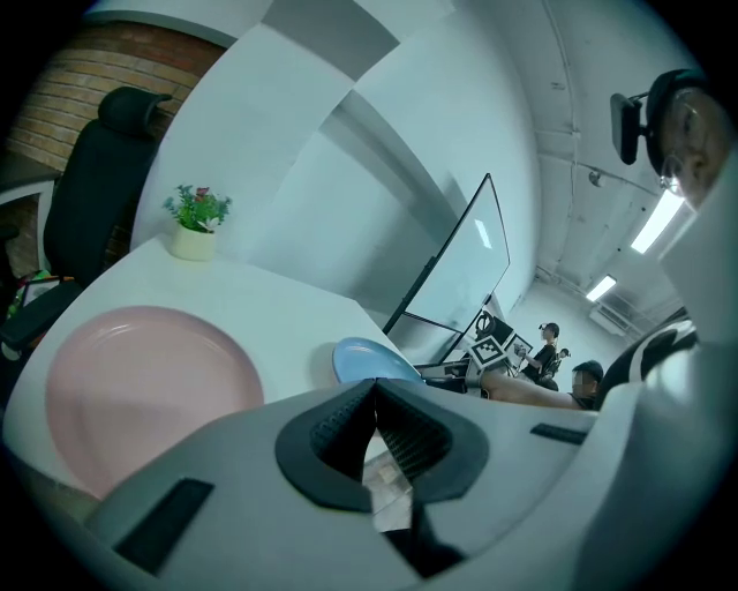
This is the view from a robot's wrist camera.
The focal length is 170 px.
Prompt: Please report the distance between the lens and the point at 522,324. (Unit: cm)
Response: 377.2 centimetres

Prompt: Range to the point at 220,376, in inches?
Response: 6.9 inches

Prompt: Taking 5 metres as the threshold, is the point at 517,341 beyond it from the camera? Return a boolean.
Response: false

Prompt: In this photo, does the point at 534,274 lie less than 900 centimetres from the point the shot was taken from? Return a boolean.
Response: true

